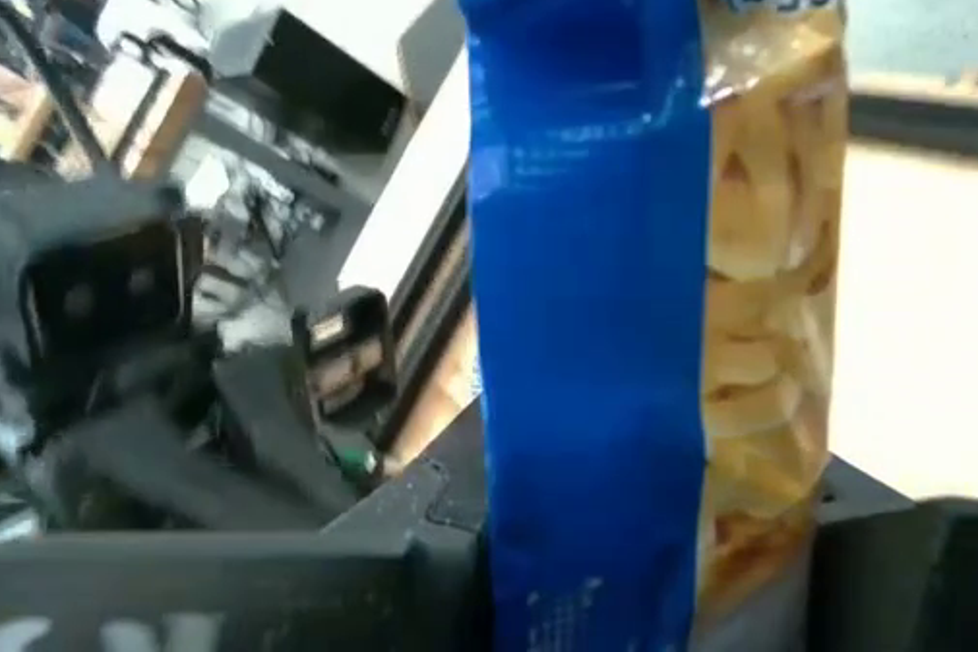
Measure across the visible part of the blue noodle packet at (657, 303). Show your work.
Physical span: about 3.4 cm
Edge pixels: (477, 311), (833, 297)
Span in pixels = sqrt((833 - 477)^2 + (311 - 297)^2) = 356 px
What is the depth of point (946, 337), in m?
0.26
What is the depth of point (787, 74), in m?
0.05
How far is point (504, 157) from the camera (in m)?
0.06
